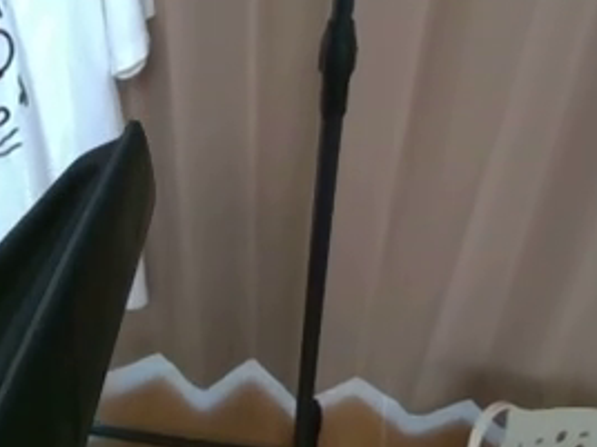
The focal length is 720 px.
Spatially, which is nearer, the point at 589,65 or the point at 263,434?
the point at 589,65

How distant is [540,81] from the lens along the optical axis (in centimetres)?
85.6

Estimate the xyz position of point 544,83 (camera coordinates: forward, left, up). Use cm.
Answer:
(85.6, -30.3, 17.2)

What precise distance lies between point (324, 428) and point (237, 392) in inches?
6.90

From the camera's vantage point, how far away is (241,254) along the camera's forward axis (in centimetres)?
117.2

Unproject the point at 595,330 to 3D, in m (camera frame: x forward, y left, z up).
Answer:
(1.092, -0.463, -0.167)

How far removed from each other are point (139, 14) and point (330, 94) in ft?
0.861

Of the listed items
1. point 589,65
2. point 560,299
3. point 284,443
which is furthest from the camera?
point 284,443

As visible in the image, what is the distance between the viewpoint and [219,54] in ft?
3.019

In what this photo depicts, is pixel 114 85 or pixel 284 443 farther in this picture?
pixel 284 443

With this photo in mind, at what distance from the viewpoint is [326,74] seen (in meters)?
0.652

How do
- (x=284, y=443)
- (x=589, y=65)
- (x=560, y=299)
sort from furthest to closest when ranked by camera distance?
(x=284, y=443) → (x=560, y=299) → (x=589, y=65)

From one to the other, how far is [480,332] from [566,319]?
14.6 cm

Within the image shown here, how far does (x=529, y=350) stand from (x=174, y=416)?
2.034ft

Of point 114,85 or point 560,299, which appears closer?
point 114,85

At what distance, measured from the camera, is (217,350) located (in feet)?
4.169

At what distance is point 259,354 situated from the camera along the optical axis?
133.5cm

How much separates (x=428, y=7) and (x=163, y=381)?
85.2cm

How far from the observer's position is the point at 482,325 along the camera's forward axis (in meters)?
1.150

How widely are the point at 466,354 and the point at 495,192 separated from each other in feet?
1.153

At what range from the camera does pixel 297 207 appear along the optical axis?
3.456ft

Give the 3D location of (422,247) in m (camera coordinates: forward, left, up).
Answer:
(1.072, -0.187, -0.036)

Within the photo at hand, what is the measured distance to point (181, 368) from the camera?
129.6 cm
